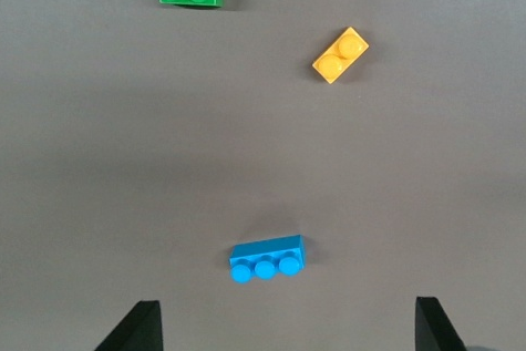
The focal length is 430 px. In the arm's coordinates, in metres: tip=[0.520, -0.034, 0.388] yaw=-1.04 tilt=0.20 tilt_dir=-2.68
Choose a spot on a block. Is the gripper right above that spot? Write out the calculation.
Block: at (350, 45)
Spot straight below the gripper: (313, 104)
Offset right in the image ≈ 0.045 m
Offset up in the image ≈ 0.075 m
Image right, in the arm's axes = (cos(yaw), sin(yaw)) = (cos(-1.04), sin(-1.04)) = (0.506, -0.862)
Image up, in the arm's axes = (-sin(yaw), cos(yaw)) = (0.862, 0.506)
Move = offset right · image right + offset up · image up = 0.045 · (0.506, -0.862) + 0.075 · (0.862, 0.506) = (0.087, -0.001) m
Target = tip + move = (0.520, -0.034) + (0.087, -0.001) = (0.607, -0.035) m
Length of the move = √(0.087² + (-0.001)²) = 0.087 m
Lined up (within 0.02 m)? 0.087 ≥ 0.02, so no
